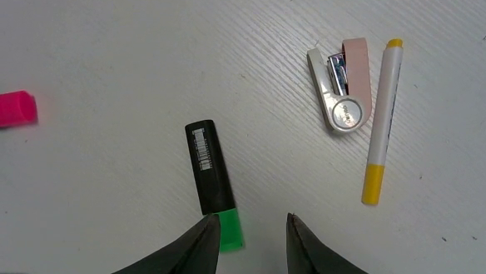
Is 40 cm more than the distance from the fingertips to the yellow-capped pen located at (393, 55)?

yes

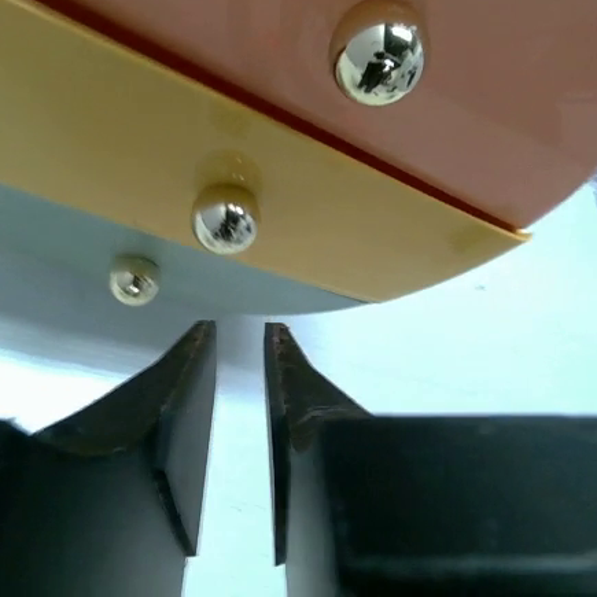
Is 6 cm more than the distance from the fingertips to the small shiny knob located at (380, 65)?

no

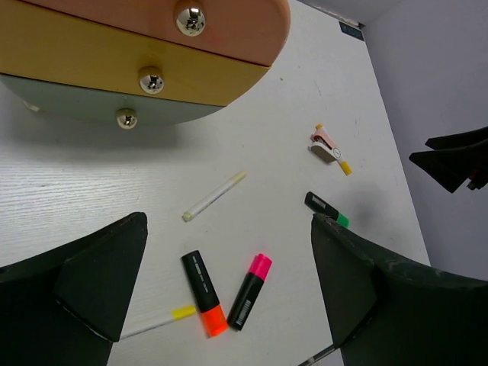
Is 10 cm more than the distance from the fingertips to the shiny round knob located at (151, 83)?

no

